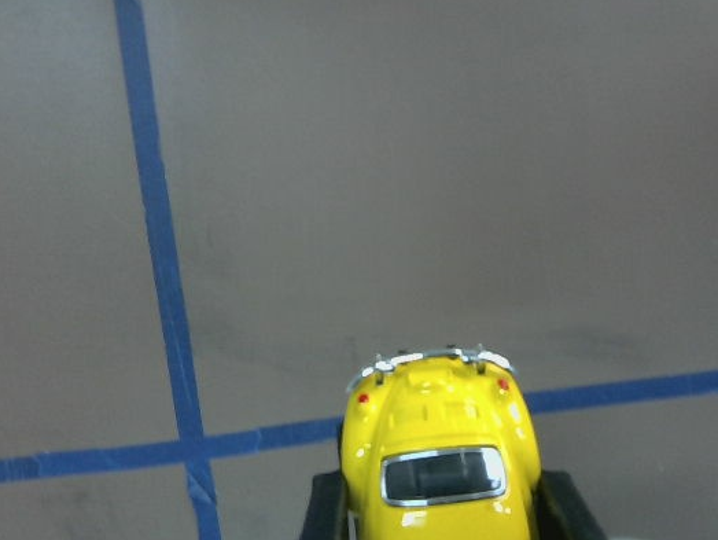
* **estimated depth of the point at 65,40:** 9.7 inches
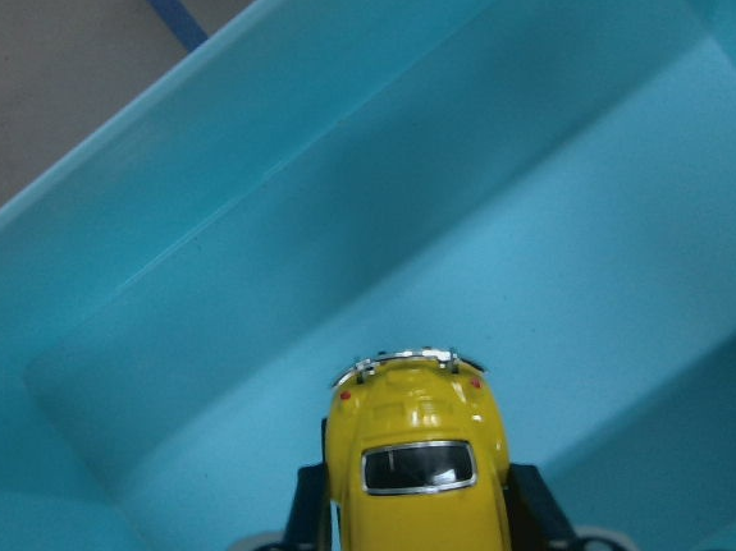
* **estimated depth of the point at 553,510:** 5.1 inches
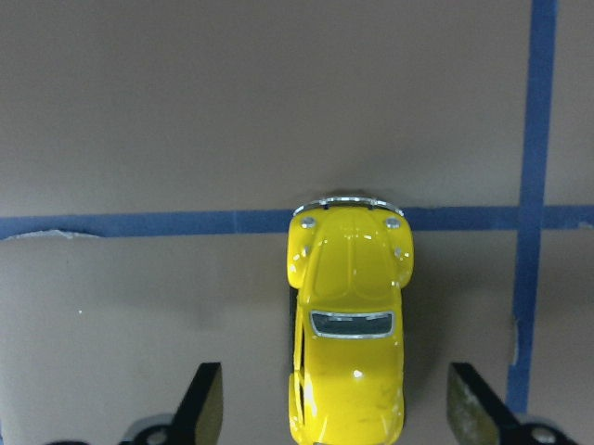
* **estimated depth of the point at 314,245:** 6.2 inches
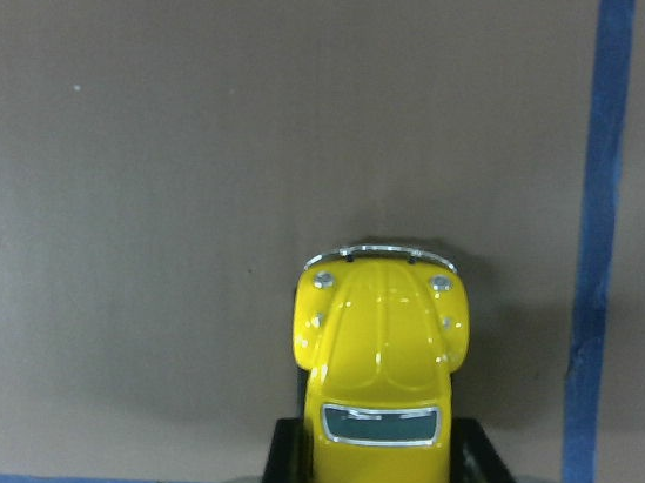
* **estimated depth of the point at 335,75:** 6.2 inches
